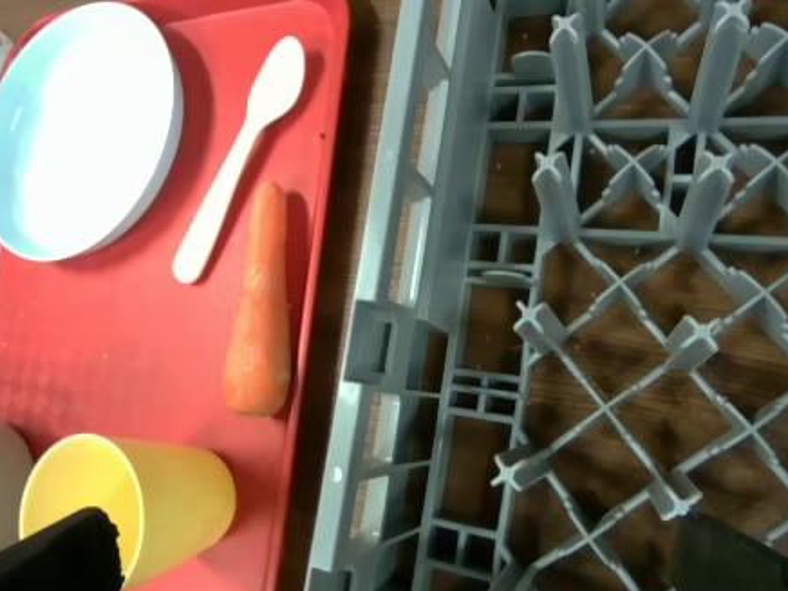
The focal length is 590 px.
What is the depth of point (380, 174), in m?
0.21
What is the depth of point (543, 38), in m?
0.30
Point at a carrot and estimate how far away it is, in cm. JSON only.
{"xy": [257, 376], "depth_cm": 29.8}
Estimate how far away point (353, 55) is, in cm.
34.6
